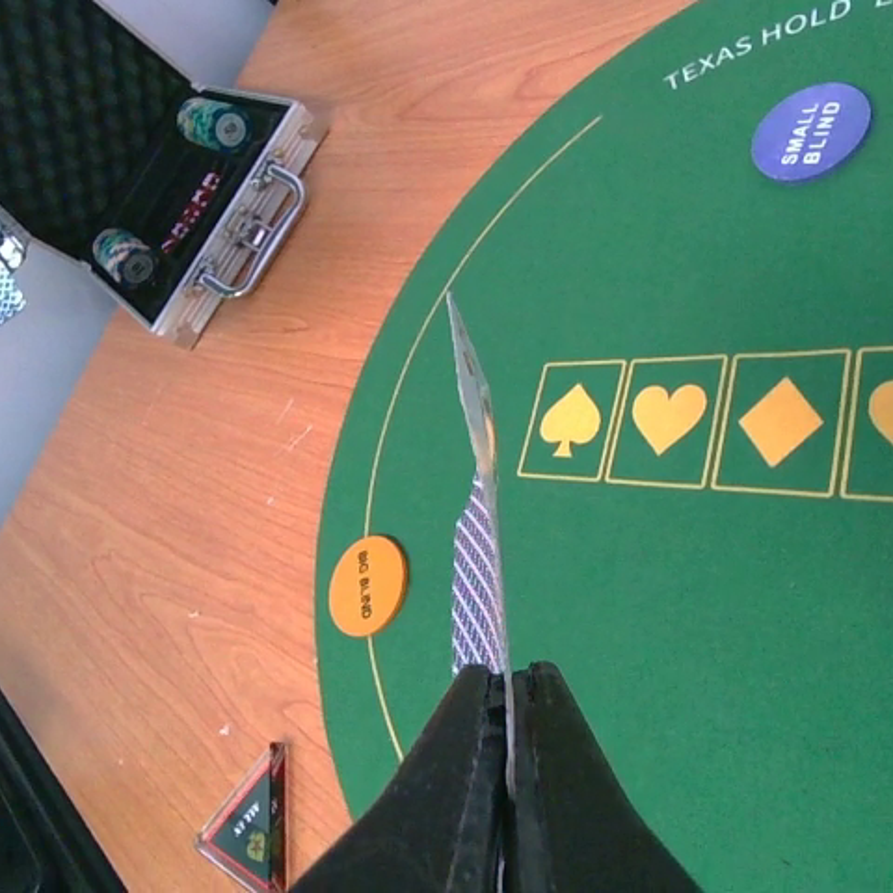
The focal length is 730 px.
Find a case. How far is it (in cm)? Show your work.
Location: (49, 106)
Endpoints: (46, 243), (139, 38)
Span in the image = sqrt((139 - 46)^2 + (243 - 38)^2) = 225 px
Physical span: about 20.0 cm
Depth = focal length * physical span / span in the image = 730 * 20.0 / 225 = 64.9 cm
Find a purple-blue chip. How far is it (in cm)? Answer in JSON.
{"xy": [817, 125], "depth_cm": 29.6}
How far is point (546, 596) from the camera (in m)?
0.295
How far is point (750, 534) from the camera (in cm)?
25.5
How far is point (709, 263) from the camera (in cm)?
30.7
